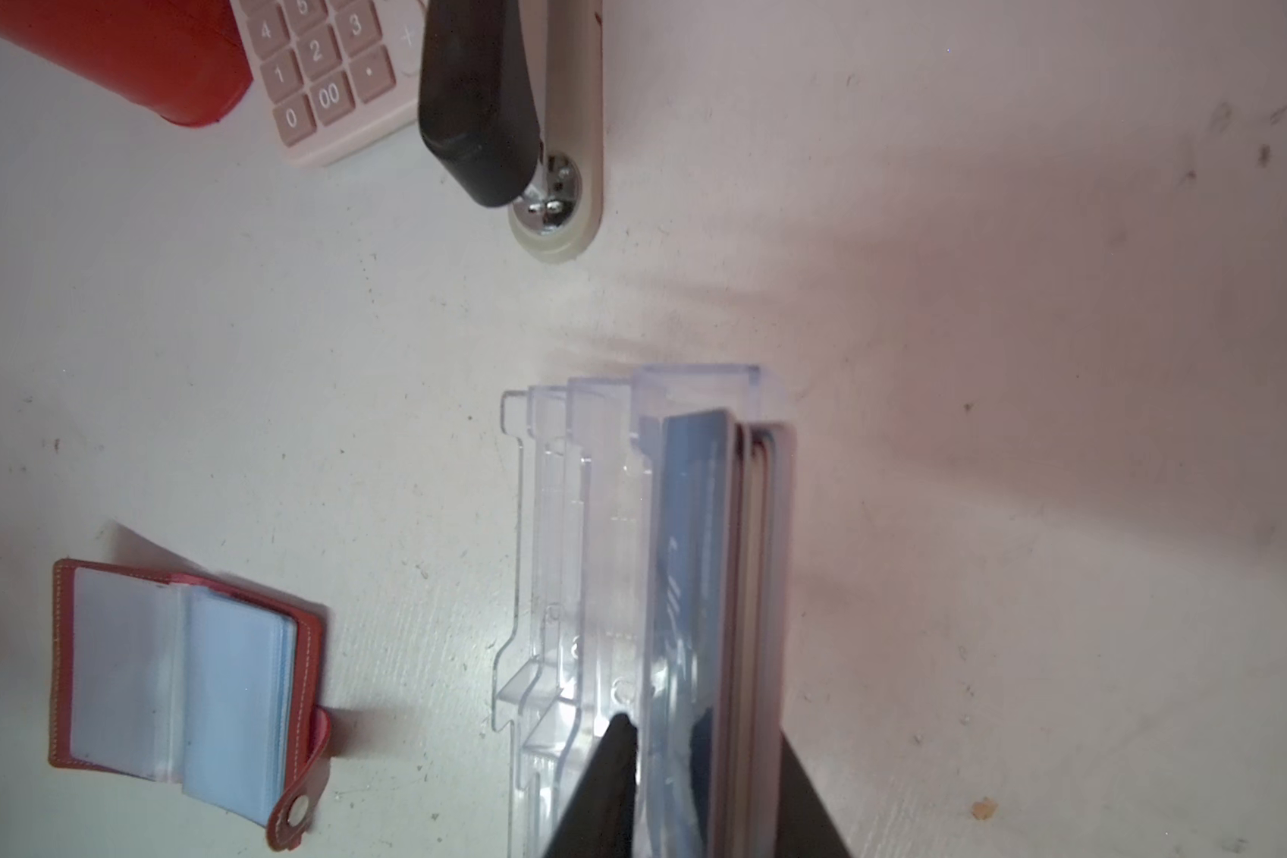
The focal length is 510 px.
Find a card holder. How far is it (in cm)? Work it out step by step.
Pixel: (183, 686)
Endpoints: (153, 781), (222, 583)
Size in the image = √((222 − 153)² + (781 − 583)²) = 210 px
Real size ≈ 10.9 cm
Distance from the camera = focal length × real size ÷ size in the image = 510 × 10.9 ÷ 210 = 26.5 cm
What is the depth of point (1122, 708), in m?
0.151
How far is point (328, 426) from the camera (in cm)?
23.5
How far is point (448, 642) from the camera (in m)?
0.219
